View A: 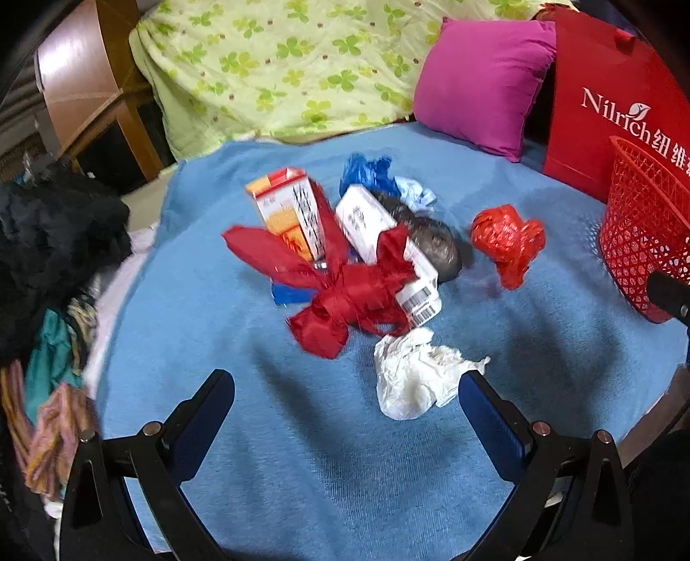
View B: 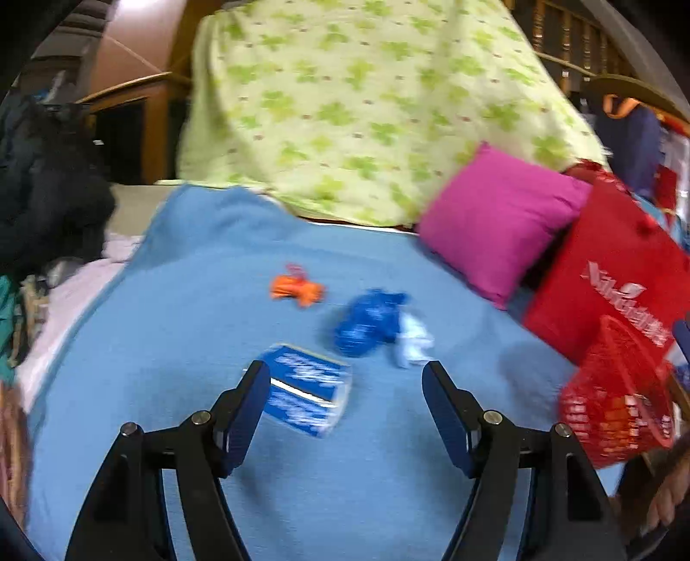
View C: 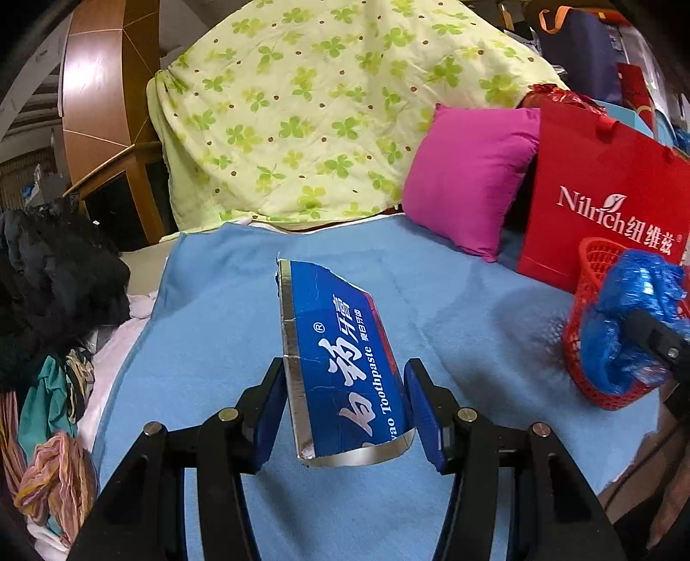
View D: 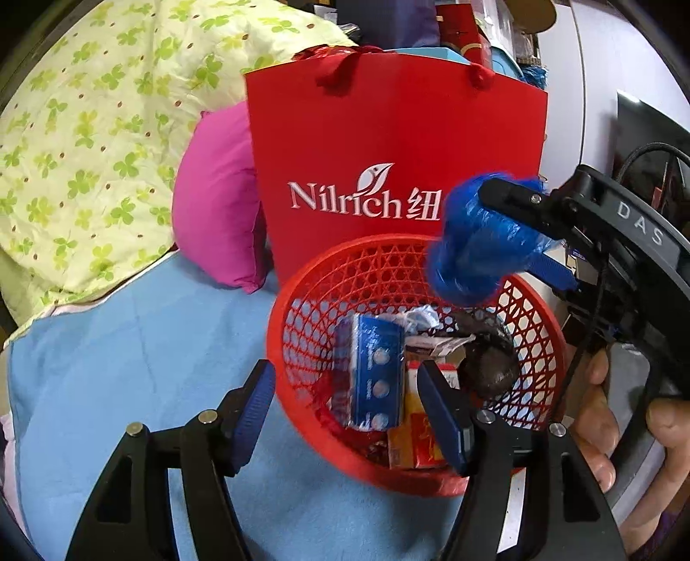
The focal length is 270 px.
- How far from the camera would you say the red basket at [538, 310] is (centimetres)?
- Somewhere near 19.2 cm.
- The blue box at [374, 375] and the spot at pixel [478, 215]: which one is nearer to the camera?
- The spot at pixel [478, 215] is closest.
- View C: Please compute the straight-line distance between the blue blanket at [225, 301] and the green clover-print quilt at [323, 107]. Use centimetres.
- About 78.5 cm apart.
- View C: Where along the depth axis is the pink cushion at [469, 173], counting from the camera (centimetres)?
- Its depth is about 44.9 cm.
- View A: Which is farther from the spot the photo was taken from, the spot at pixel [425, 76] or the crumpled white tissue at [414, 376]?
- My answer is the spot at pixel [425, 76].
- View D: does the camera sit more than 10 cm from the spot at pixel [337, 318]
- yes
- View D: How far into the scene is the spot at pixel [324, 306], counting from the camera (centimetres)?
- Around 25.3 cm.
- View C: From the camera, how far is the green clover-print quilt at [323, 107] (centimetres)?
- 79.6 cm or so.
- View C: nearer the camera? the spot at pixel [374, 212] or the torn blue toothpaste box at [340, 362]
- Closer: the torn blue toothpaste box at [340, 362]
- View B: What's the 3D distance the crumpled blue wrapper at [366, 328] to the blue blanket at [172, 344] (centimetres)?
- Approximately 23.0 cm.
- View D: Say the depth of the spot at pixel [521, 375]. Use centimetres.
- It's roughly 19.4 cm from the lens.
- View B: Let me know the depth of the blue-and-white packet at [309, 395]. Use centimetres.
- It's 21.5 cm away.
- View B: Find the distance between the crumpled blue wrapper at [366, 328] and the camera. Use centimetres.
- Looks like 28.3 cm.
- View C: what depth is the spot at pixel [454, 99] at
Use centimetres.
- 55.5 cm, roughly.
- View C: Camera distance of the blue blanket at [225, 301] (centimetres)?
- Maybe 48.8 cm.
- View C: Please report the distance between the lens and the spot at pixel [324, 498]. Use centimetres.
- Estimated at 18.4 cm.
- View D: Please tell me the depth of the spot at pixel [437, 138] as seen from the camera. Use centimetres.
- Approximately 20.1 cm.
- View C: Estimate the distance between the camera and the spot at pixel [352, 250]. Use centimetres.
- It's roughly 59.1 cm from the lens.
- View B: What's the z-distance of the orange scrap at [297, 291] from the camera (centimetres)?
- That's 35.6 cm.
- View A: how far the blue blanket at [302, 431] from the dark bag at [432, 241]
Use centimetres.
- It's about 17.4 cm.
